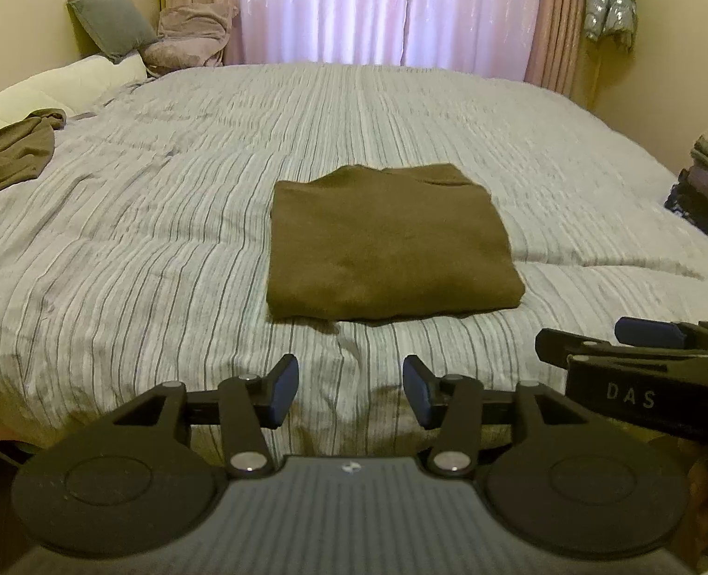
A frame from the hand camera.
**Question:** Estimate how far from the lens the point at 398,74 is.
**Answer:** 42.3 in

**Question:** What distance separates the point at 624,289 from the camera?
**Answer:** 11.6 in

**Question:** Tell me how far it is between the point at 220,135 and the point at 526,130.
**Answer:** 28.3 in

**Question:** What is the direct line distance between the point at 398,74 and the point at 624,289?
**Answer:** 43.6 in

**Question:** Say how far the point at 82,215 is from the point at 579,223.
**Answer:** 26.7 in

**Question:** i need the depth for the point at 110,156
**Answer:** 18.3 in

